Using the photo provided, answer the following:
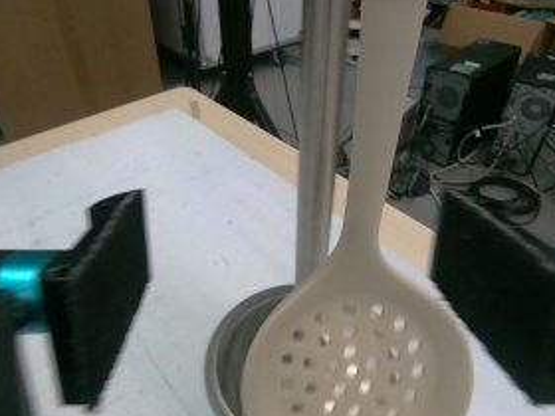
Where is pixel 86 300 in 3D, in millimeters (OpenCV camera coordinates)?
(-31, 15, 68)

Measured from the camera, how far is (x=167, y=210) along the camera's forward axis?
462mm

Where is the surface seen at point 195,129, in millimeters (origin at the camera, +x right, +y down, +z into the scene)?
(-117, -111, 601)

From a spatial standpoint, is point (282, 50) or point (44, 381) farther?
point (282, 50)

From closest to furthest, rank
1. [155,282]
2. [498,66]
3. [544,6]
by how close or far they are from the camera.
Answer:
[155,282] < [498,66] < [544,6]

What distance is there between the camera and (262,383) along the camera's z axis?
0.174 m

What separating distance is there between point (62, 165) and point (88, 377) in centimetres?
53.2

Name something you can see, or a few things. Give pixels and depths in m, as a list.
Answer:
- rack (322,113): 0.181 m
- spoon (361,351): 0.173 m

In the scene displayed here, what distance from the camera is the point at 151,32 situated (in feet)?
6.246

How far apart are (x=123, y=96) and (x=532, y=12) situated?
6.877ft

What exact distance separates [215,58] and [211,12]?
12.18 inches

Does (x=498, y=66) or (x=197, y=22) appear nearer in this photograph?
(x=197, y=22)

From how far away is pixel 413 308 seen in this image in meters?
0.167

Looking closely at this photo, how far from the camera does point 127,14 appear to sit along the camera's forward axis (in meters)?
1.805

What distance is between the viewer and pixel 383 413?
17.3 centimetres

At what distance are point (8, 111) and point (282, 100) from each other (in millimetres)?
1251

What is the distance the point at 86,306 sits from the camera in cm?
6.8

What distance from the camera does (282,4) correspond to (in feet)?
7.713
